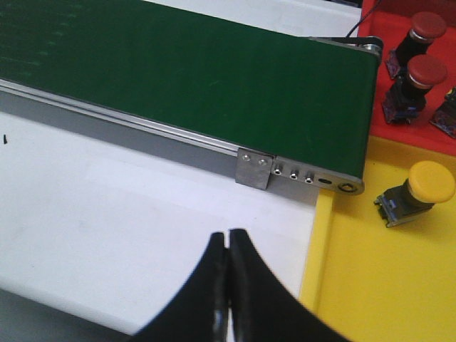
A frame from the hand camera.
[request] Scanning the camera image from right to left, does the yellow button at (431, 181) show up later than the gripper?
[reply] no
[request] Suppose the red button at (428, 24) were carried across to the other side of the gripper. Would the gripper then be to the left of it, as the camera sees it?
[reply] no
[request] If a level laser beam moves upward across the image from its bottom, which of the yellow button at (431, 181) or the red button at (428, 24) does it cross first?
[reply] the yellow button
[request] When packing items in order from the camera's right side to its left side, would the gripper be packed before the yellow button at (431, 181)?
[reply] no
